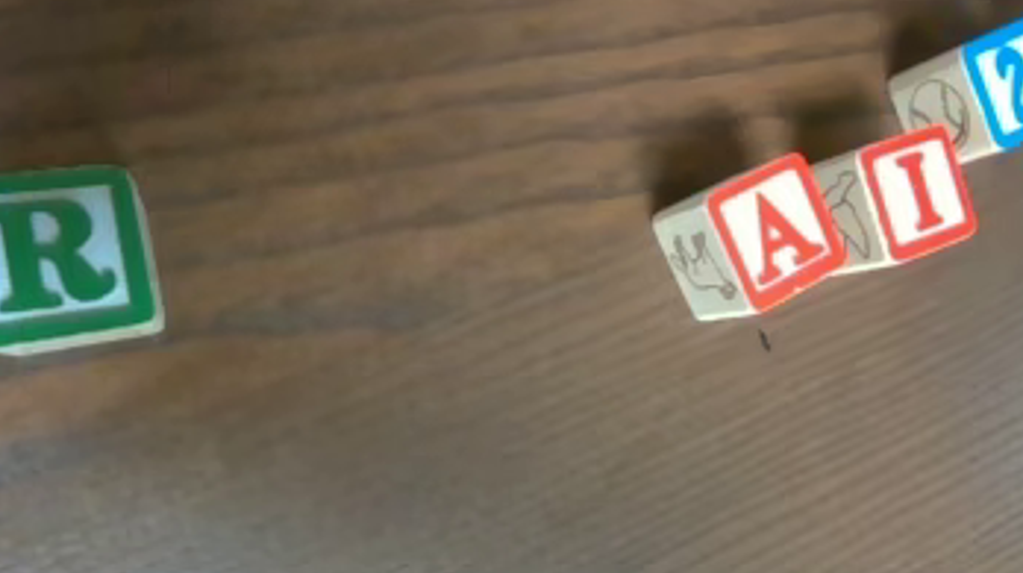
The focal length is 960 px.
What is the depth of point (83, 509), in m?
0.194
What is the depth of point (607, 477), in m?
0.237
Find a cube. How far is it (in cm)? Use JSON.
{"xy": [51, 242], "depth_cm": 16.7}
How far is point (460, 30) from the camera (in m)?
0.228
